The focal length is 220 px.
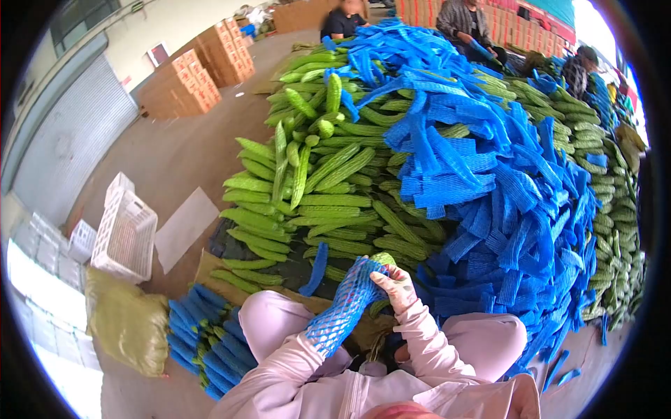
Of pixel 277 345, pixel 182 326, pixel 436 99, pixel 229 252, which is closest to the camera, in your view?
pixel 277 345

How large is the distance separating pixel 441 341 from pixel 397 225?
452 millimetres

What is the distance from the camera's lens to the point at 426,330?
32.1 centimetres

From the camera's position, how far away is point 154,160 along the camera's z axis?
1.593m

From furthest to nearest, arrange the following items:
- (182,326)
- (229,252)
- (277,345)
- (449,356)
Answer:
(229,252)
(182,326)
(277,345)
(449,356)

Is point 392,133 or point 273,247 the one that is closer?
point 392,133

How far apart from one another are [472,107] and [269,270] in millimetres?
1020

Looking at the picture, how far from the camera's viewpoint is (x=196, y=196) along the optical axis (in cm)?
125.3

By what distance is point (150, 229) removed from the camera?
3.924 feet

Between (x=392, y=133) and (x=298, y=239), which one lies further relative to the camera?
(x=298, y=239)

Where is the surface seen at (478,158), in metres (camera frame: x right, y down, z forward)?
(0.441, -0.130, 0.503)

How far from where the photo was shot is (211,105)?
81.69 inches

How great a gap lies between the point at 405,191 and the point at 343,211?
250 millimetres

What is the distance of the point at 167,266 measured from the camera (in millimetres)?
984

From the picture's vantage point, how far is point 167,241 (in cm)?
110.0

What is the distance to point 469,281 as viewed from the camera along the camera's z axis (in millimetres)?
479

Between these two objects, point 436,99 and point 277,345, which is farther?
point 436,99

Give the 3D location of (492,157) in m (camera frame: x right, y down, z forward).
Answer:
(0.498, -0.137, 0.493)

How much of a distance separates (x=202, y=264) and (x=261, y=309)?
2.412ft

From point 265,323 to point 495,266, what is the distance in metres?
0.590

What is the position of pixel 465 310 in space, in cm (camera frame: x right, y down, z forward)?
(40.0, 31.0, 46.6)

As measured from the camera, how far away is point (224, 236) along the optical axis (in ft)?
3.364

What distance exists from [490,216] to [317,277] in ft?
2.085
